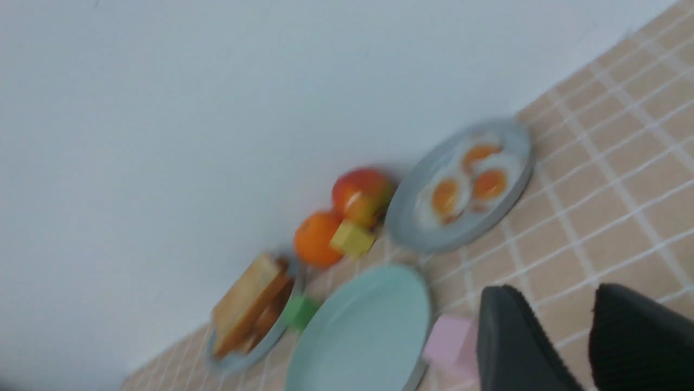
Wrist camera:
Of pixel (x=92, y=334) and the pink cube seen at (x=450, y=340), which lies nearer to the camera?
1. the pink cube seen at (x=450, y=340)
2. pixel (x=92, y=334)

1

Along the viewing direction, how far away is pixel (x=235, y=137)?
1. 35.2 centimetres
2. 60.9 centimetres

2

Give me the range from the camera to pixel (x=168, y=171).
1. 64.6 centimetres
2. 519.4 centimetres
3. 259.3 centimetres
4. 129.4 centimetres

1

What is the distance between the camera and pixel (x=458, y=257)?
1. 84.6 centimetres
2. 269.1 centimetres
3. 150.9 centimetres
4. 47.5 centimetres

4

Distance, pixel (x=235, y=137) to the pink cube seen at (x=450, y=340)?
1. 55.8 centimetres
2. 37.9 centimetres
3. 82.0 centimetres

2

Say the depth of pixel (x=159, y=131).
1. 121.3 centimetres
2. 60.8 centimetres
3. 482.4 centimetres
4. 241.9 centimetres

2

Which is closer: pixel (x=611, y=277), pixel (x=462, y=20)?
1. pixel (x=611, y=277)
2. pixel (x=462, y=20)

1

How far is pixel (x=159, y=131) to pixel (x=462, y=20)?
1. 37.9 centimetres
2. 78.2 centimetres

1

